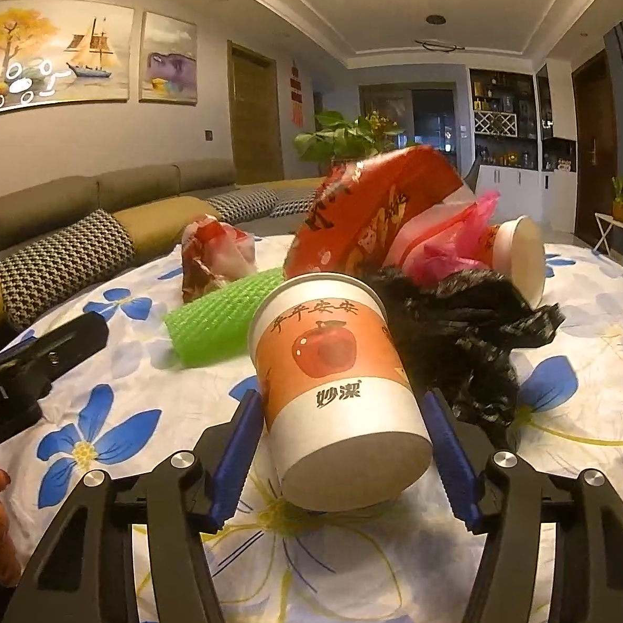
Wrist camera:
A grasp on the paper cup near (348, 437) requires a jaw opening of about 50 millimeters.
The paper cup near (348, 437) is at a depth of 84 millimeters.
